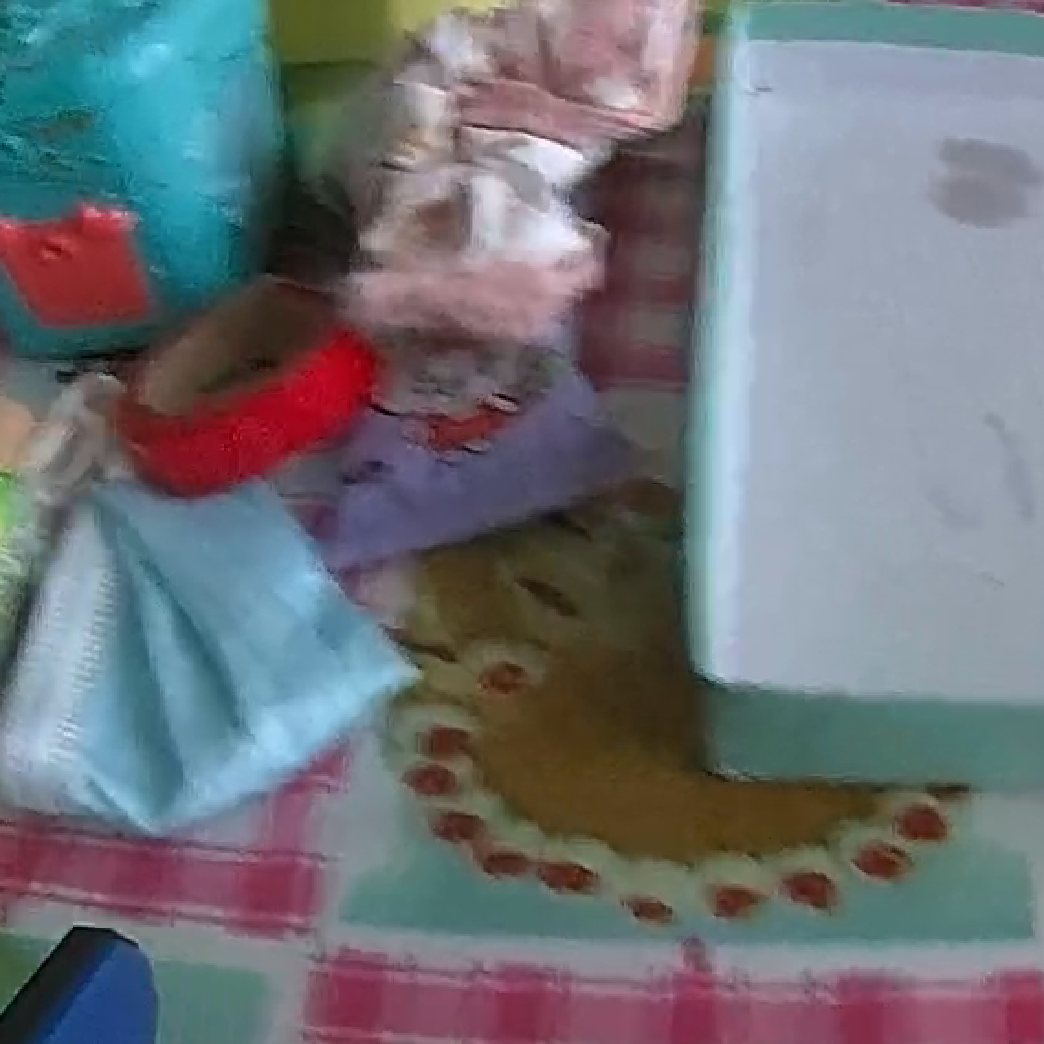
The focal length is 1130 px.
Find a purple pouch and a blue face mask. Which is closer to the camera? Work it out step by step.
Purple pouch: pixel (477, 435), depth ≈ 21.2 cm
Blue face mask: pixel (191, 659), depth ≈ 18.5 cm
Comparison: 18.5 < 21.2
Closer: blue face mask
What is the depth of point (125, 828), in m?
0.17
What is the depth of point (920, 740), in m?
0.17
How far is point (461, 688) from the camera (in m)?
0.20
